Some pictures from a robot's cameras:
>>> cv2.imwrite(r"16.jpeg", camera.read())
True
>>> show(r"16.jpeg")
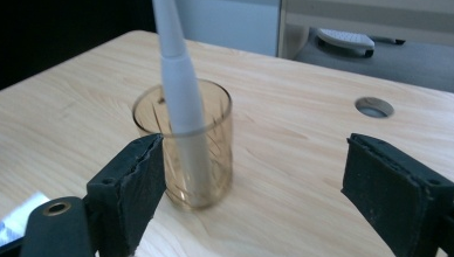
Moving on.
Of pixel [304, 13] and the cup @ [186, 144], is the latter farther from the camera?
No
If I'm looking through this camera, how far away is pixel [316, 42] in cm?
178.2 cm
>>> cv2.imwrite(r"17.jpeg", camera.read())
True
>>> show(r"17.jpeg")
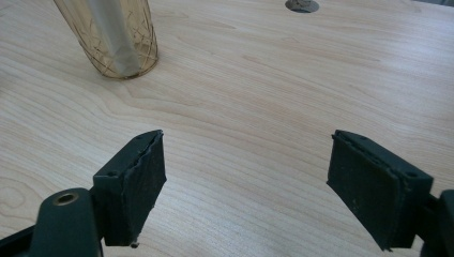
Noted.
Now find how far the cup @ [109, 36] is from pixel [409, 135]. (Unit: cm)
27.4 cm
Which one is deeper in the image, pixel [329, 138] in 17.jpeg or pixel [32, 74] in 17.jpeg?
Pixel [32, 74] in 17.jpeg
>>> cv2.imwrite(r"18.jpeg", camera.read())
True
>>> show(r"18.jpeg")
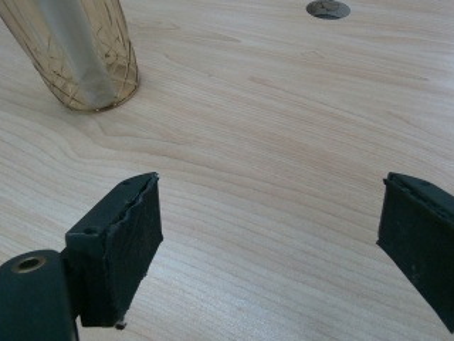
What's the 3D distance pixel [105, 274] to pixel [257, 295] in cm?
10.7 cm
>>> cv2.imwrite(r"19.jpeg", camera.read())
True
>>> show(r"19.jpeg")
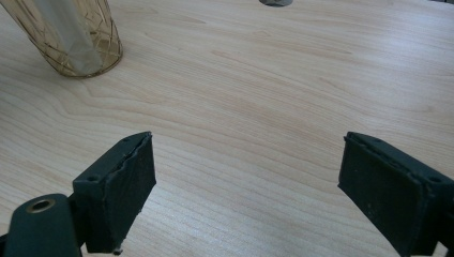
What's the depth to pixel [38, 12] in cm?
17.9 cm
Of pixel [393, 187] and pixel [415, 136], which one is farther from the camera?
Pixel [415, 136]
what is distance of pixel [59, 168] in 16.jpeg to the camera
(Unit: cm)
29.3 cm
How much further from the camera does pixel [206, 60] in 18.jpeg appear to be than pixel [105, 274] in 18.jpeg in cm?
22.4 cm
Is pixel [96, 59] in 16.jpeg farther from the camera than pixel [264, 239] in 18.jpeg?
Yes
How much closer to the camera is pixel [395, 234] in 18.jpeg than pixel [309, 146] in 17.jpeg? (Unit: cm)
10.4 cm
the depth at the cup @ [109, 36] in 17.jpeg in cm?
20.8 cm
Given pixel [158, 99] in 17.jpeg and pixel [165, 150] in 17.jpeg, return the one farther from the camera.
Pixel [158, 99] in 17.jpeg
